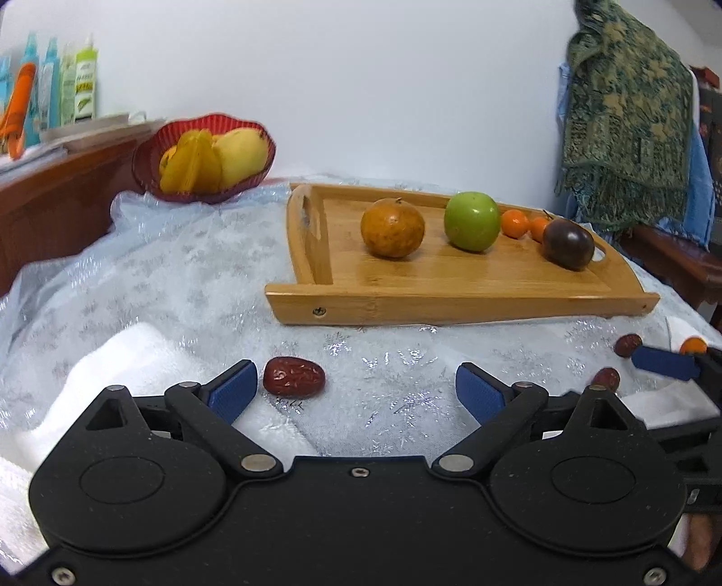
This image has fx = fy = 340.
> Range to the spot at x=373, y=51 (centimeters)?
56.6 cm
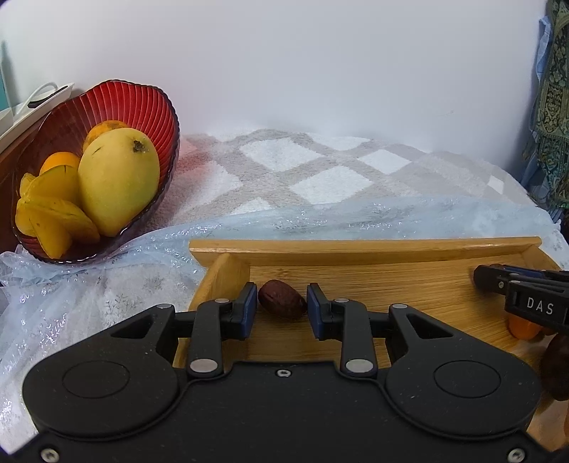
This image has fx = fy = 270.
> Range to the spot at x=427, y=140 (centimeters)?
44.8 cm
